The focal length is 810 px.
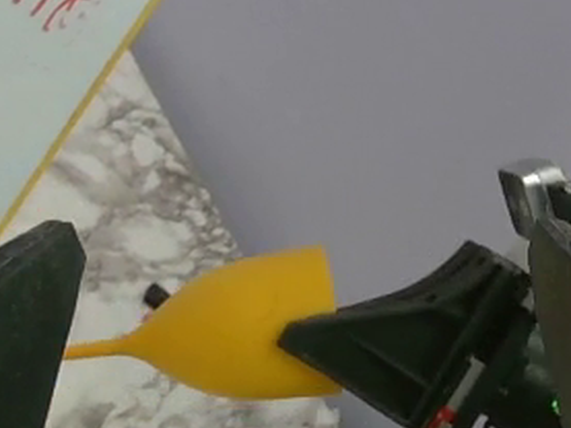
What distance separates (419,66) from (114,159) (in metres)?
0.34

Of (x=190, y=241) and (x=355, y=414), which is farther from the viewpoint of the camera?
(x=355, y=414)

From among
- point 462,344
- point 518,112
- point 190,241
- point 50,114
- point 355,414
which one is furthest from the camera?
point 355,414

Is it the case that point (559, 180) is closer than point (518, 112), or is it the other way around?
point (559, 180)

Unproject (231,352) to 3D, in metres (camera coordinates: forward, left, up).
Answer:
(0.437, 0.028, -0.072)

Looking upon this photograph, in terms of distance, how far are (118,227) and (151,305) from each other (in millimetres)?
86

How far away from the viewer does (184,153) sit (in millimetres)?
983

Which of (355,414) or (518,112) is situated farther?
(355,414)

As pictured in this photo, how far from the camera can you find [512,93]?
83.9cm

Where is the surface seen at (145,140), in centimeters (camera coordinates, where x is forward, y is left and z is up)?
(92.7, 15.8, 8.4)

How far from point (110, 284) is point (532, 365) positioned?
457 millimetres

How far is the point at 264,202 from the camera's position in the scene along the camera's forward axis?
3.276 ft

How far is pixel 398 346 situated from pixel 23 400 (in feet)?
1.03

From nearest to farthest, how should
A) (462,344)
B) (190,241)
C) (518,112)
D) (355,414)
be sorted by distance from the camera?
(462,344) < (518,112) < (190,241) < (355,414)

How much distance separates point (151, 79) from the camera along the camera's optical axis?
1.03m

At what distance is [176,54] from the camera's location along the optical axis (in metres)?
1.02

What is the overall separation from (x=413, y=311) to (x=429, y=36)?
519 mm

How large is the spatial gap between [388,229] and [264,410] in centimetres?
24.3

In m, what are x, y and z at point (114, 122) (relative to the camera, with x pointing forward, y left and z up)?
(0.897, 0.187, 0.102)

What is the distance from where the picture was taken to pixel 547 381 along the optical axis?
421mm

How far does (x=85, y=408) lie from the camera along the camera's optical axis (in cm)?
68.0

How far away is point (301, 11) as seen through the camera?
3.058 feet

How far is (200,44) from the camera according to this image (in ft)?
3.28
